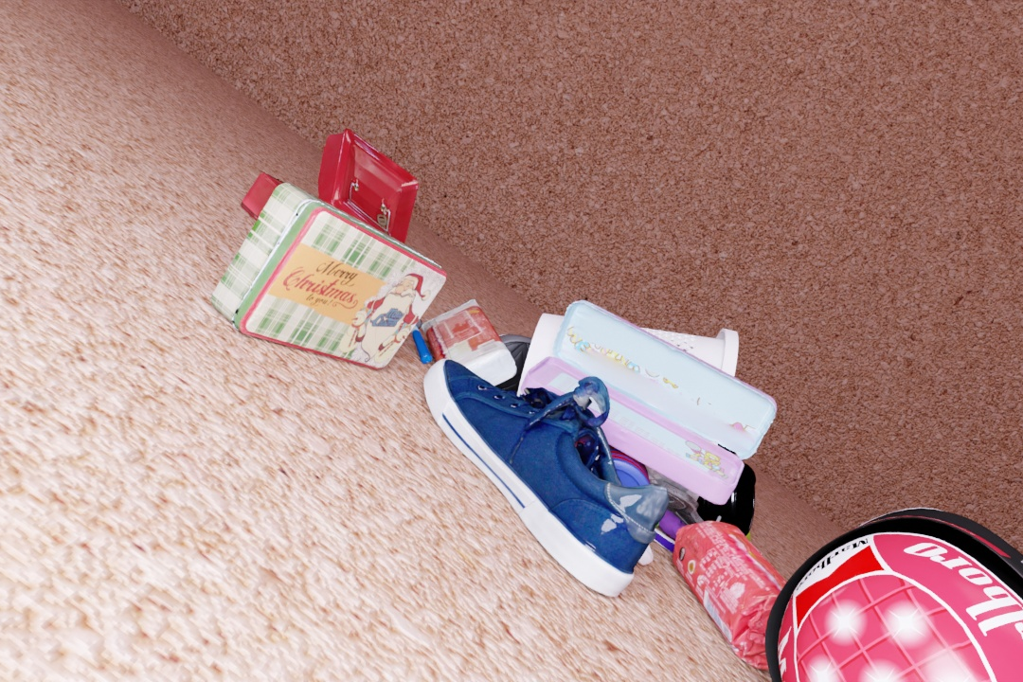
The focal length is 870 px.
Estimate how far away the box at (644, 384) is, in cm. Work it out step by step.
Edges: (542, 315), (760, 444)
Actual span ≈ 23.2 cm
Span in the image = √((760 - 542)² + (444 - 315)²) = 253 px
Distance from the camera = focal length × actual span / span in the image = 870 × 23.2 / 253 = 79.8 cm
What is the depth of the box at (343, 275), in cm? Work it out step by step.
Edges: (241, 244), (409, 335)
Actual span ≈ 15.8 cm
Span in the image = √((409 - 241)² + (335 - 244)²) = 191 px
Distance from the camera = focal length × actual span / span in the image = 870 × 15.8 / 191 = 72.0 cm
